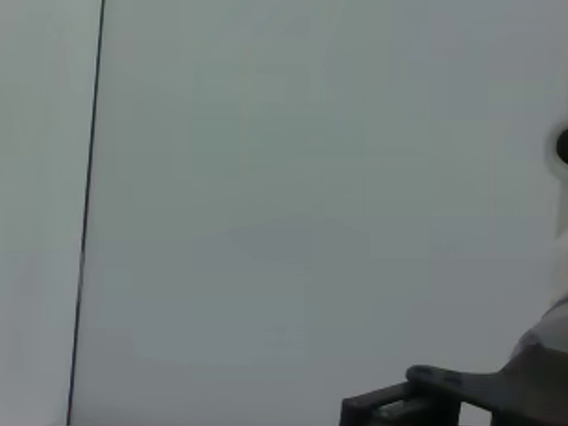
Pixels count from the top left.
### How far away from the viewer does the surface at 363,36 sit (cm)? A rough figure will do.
Roughly 88 cm.

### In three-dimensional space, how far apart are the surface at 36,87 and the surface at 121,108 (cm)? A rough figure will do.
About 12 cm, straight-line.

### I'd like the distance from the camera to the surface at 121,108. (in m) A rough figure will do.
0.91 m or so.

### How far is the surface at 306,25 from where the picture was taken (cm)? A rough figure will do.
Close to 89 cm.

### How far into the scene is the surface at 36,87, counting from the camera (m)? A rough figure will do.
Around 0.81 m.

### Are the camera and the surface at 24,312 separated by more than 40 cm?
Yes

